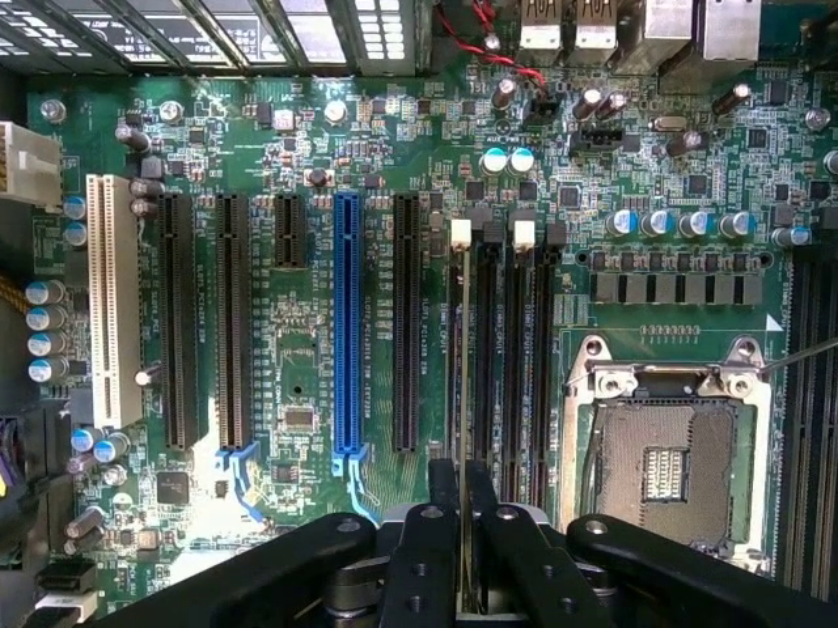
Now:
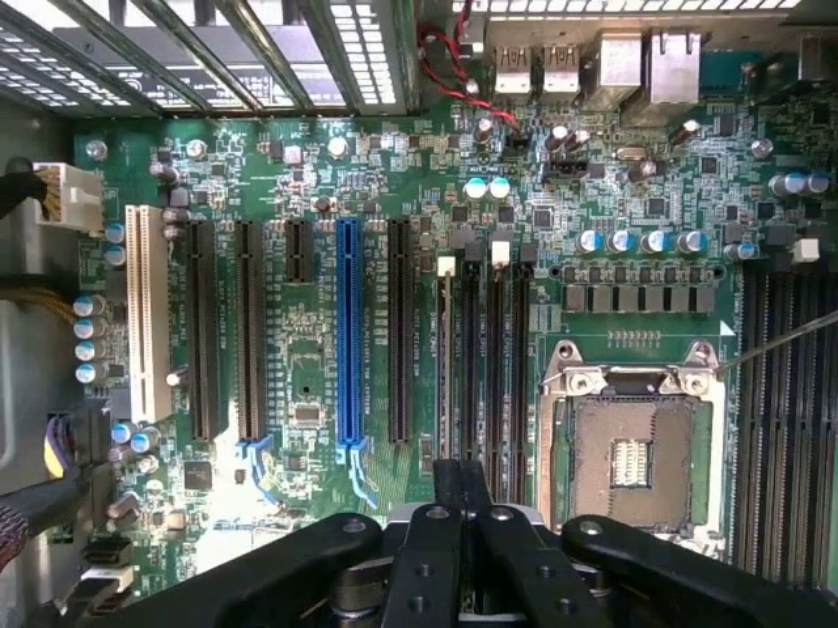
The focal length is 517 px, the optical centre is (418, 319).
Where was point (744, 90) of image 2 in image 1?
[799, 53]
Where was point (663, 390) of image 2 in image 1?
[702, 392]
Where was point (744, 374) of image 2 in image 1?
[793, 375]
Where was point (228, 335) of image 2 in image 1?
[208, 327]
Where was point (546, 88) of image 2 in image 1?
[579, 44]
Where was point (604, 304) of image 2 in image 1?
[638, 294]
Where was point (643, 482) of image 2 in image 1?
[678, 495]
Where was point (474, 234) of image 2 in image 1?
[491, 214]
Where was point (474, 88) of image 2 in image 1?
[495, 44]
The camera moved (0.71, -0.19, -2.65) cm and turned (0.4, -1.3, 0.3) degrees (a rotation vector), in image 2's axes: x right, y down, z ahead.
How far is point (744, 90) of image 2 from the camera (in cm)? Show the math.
In image 1: (799, 53)
Lens distortion: small
Without the rotation = (799, 53) rotated by (-0.4, 1.3, -0.3) degrees = (815, 51)
Shift in x = 815 − 744 = 71 px
Pixels from centre = 815 − 418 = 397 px
Depth = (focal length × move right − pixels from centre × move ahead) / shift = (517 × 0.71 − 397 × (-2.65)) / 71 = (367.07 − (-1052.05)) / 71 = 1419.12 / 71 = 20.0 cm
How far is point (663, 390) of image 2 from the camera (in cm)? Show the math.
In image 1: (702, 392)
Lens distortion: small
Without the rotation = (702, 392) rotated by (-0.4, 1.3, -0.3) degrees = (718, 395)
Shift in x = 718 − 663 = 55 px
Pixels from centre = 718 − 418 = 300 px
Depth = (focal length × move right − pixels from centre × move ahead) / shift = (517 × 0.71 − 300 × (-2.65)) / 55 = (367.07 − (-795)) / 55 = 1162.07 / 55 = 21.1 cm
